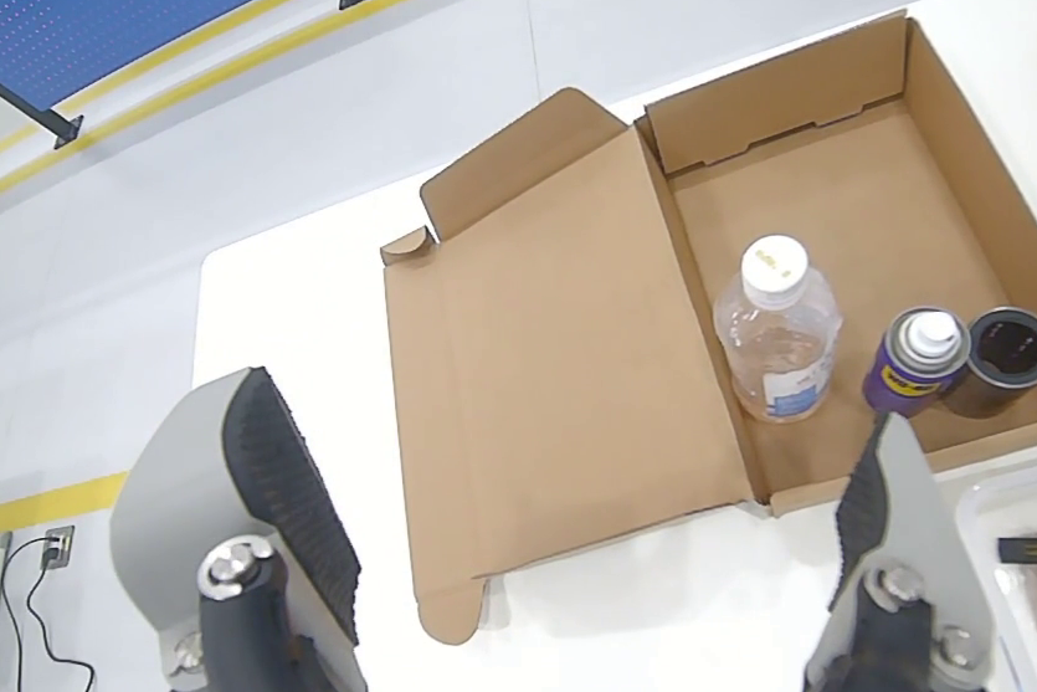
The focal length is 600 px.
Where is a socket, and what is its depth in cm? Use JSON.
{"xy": [58, 550], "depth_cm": 163.1}
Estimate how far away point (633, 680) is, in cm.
41.3
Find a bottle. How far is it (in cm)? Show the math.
Pixel: (775, 318)
Opposite edges: (725, 346), (837, 310)
Apparent size = √((837 - 725)² + (346 - 310)²) = 118 px
Real size ≈ 6.1 cm
Distance = focal length · real size / apparent size = 600 · 6.1 / 118 = 31.0 cm
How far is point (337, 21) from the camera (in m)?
2.070
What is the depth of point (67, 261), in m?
2.081
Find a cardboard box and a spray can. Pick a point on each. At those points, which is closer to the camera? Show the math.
Cardboard box: pixel (560, 377), depth ≈ 44.8 cm
Spray can: pixel (924, 346), depth ≈ 32.0 cm
Compare the depths: 32.0 < 44.8
Closer: spray can
